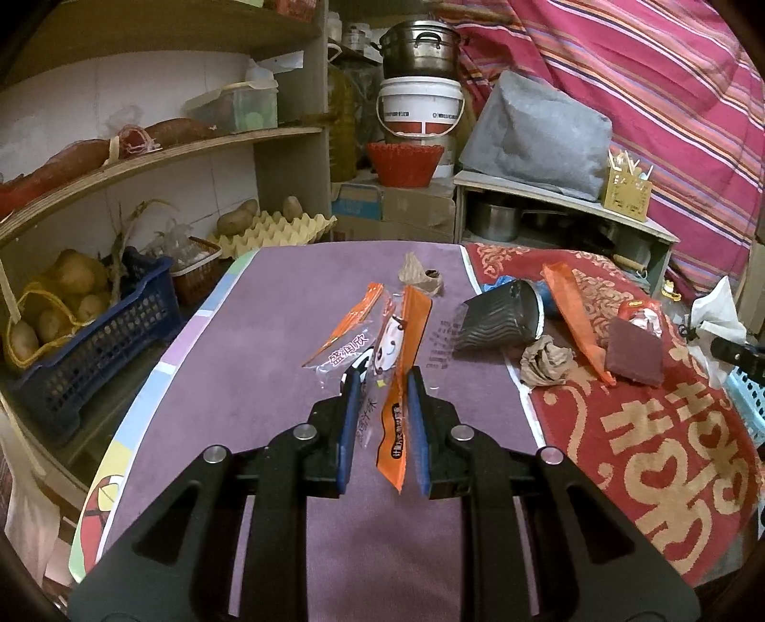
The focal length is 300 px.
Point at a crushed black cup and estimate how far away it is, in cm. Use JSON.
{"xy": [501, 316], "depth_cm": 23.3}
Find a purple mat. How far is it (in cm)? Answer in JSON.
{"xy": [267, 383], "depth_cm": 24.5}
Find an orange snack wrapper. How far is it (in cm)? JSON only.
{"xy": [400, 397], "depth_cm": 11.6}
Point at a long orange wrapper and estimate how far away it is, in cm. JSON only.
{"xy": [574, 316], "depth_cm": 27.3}
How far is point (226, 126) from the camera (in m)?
0.486
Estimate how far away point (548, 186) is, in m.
0.767
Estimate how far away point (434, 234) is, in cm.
74.4
